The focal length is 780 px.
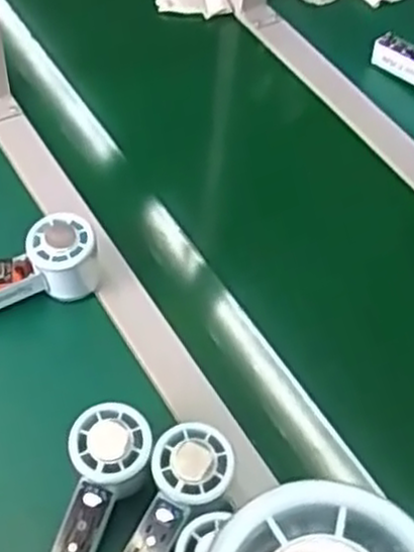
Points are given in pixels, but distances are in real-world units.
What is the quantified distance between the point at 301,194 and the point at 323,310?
181 millimetres

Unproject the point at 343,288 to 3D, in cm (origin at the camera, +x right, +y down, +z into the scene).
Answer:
(20.6, 1.8, 118.2)

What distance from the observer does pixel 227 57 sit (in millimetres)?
960

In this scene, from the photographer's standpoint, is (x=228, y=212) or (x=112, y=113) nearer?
(x=112, y=113)

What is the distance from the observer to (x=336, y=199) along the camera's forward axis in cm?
115.8

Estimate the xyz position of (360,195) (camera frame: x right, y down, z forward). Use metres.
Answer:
(0.222, -0.117, 1.138)

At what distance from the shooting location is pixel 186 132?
3.377 feet

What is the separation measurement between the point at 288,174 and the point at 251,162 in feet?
0.194

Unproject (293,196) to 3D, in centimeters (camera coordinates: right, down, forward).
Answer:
(13.0, -12.1, 118.4)

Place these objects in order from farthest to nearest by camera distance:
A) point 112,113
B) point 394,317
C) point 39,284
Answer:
1. point 394,317
2. point 112,113
3. point 39,284

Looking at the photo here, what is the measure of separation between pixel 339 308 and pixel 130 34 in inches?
20.18

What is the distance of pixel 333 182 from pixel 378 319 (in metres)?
0.212

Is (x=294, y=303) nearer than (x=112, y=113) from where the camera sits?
No

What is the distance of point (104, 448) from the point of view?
0.529 m

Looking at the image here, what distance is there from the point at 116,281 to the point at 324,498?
1.677ft

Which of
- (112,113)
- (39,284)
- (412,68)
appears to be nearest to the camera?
(39,284)

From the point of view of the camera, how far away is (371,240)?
1.151m

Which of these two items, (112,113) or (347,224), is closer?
(112,113)

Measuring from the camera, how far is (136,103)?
1.013 meters

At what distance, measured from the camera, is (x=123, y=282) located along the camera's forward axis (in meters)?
0.681

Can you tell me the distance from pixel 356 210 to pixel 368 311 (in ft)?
0.491

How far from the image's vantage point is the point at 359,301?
3.839 feet

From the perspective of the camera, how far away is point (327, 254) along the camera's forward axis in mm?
1188
